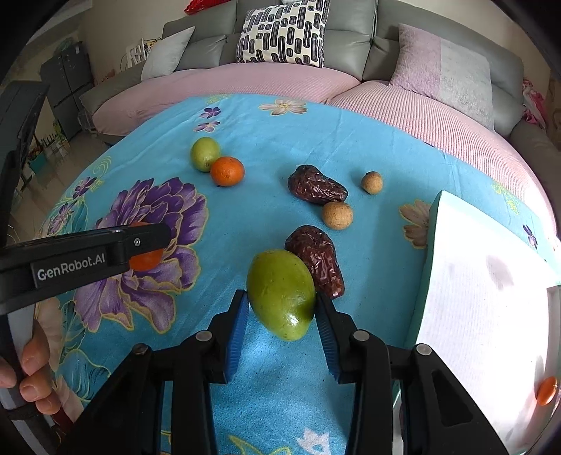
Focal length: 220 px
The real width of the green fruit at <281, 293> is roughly 4 centimetres.
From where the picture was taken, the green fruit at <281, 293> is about 10 centimetres away.
